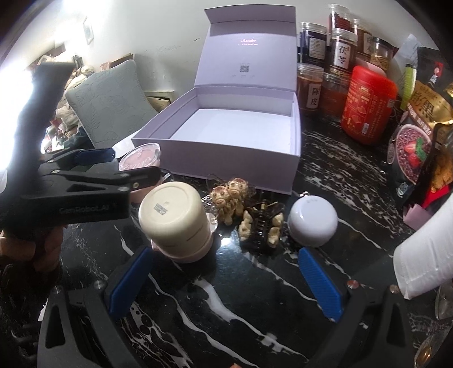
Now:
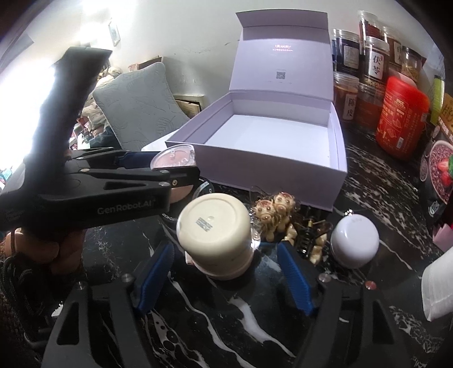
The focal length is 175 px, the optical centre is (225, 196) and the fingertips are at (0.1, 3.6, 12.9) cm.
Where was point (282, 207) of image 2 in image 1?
[235, 191]
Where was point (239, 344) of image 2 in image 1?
[207, 324]
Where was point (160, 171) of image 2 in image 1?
[121, 175]
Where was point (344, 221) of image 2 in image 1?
[299, 202]
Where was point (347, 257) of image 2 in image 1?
[304, 236]
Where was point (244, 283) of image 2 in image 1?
[207, 265]
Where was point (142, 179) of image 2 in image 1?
[104, 182]
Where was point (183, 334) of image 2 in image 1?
[156, 317]
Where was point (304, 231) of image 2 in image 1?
[258, 213]
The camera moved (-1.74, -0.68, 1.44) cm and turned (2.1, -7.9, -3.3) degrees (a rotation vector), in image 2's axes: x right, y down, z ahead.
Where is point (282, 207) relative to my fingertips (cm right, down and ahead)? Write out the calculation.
Match in image 1: (235, 191)
Lens distortion: too large to triangulate
Depth ≈ 14.5 cm
Right of the camera ≈ 4.9 cm
Down from the camera ≈ 1.0 cm
Offset = (right, down, depth) - fingertips = (4.9, 1.0, 14.5) - (0.1, 3.6, 12.9) = (4.8, -2.6, 1.6) cm
Between the fingers? no
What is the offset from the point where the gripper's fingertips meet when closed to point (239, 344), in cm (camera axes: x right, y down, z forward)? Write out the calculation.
Match in image 1: (207, 324)
Lens distortion: too large to triangulate
Depth ≈ 10.7 cm
Right of the camera ≈ 1.2 cm
Down from the camera ≈ 12.6 cm
Offset = (right, down, depth) - fingertips = (1.2, 12.6, 10.7) - (0.1, 3.6, 12.9) = (1.1, 9.0, -2.2) cm
Between the fingers? no
